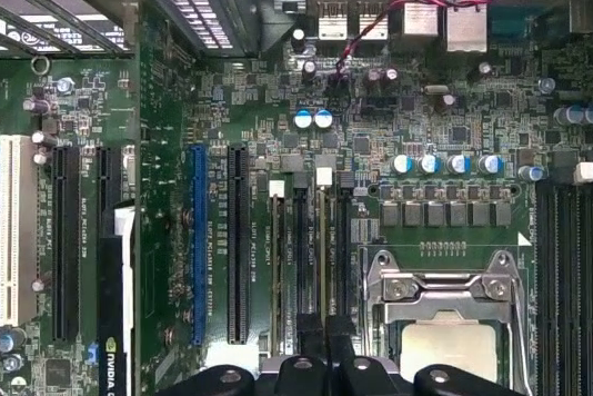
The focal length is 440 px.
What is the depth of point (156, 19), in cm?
15.0
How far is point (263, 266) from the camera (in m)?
0.207
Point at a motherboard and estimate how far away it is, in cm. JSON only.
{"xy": [441, 125], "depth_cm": 20.7}
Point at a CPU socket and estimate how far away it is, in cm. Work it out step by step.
Position in the image: (446, 337)
Edge pixels: (359, 319), (526, 323)
Size in pixels = √((526 − 359)² + (323 − 319)²) = 167 px
True size ≈ 7.6 cm
Distance from the camera = focal length × true size ÷ size in pixels = 440 × 7.6 ÷ 167 = 20.0 cm
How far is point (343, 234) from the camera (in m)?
0.205
